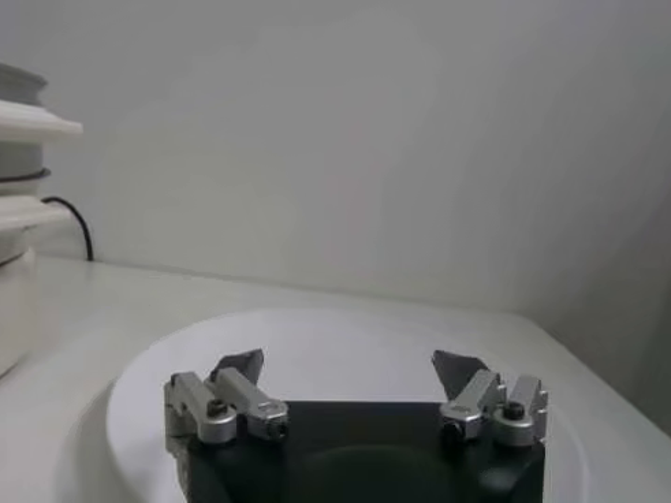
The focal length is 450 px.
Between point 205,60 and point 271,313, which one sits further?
point 205,60

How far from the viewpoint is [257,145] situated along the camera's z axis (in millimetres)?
607

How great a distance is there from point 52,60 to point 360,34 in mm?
411

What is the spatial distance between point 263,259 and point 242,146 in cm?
15.8

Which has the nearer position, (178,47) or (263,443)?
(263,443)

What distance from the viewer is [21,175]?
301 mm

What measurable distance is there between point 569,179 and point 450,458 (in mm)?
585

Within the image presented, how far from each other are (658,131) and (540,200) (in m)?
0.175

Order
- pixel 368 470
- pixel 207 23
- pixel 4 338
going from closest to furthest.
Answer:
pixel 368 470, pixel 4 338, pixel 207 23

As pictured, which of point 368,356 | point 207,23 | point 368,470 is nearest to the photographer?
point 368,470

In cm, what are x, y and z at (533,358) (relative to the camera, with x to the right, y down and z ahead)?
(22.2, 12.0, 50.2)

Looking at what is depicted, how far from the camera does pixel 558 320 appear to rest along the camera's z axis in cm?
66.7

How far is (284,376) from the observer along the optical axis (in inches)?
15.09

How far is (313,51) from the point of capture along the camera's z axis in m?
0.581

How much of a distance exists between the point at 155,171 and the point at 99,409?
0.383m

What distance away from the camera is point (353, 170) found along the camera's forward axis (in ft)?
2.013

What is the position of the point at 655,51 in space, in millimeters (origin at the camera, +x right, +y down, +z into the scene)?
(413, -258, 580)

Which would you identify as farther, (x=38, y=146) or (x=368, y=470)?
(x=38, y=146)

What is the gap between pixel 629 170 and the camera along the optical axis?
616mm

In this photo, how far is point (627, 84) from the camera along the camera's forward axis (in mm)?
590

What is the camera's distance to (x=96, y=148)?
607 millimetres

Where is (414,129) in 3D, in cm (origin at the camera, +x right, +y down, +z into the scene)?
(10.6, -16.4, 60.2)
